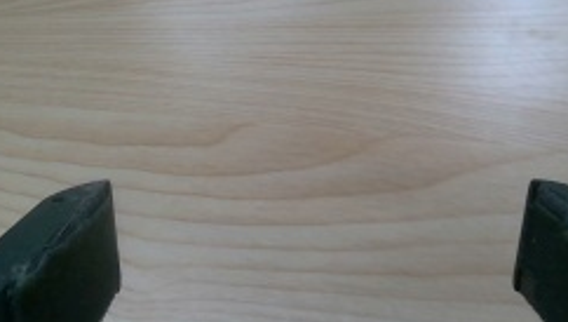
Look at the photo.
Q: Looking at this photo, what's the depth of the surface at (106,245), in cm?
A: It's roughly 9.0 centimeters from the lens.
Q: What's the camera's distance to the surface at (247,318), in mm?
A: It's roughly 144 millimeters from the lens.
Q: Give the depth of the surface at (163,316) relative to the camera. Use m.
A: Approximately 0.149 meters.
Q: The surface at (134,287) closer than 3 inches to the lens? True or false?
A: false
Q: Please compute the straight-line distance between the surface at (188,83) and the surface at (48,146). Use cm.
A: It comes to 6.5 centimeters.
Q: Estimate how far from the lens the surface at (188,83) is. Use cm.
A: Looks like 22.4 centimeters.
